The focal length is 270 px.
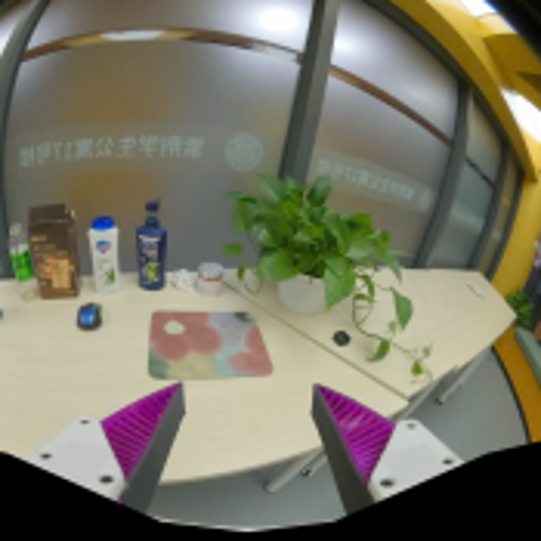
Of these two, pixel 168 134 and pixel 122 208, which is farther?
pixel 122 208

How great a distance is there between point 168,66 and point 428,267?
1589 mm

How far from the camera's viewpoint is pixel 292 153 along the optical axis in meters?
0.794

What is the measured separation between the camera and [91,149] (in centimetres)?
58.6

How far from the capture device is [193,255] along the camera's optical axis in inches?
35.40

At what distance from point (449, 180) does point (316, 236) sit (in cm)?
115.9

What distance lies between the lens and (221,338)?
587 mm

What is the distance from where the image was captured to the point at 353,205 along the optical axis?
105.3 cm

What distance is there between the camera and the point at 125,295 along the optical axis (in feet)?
2.103

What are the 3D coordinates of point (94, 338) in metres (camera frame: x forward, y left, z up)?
(0.483, 0.380, -0.144)

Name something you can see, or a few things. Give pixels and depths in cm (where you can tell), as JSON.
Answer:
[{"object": "pale table", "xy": [88, 391], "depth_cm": 36.9}, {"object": "leafy potted plant", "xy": [319, 245]}]

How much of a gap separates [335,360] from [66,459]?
24.26 inches

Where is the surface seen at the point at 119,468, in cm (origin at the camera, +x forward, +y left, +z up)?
(6.0, 4.9, -6.5)

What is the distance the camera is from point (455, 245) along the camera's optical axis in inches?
63.32

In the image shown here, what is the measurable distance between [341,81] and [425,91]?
518mm

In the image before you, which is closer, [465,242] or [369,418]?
[369,418]

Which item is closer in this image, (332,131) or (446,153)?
(332,131)

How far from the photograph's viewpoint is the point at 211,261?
37.00 inches
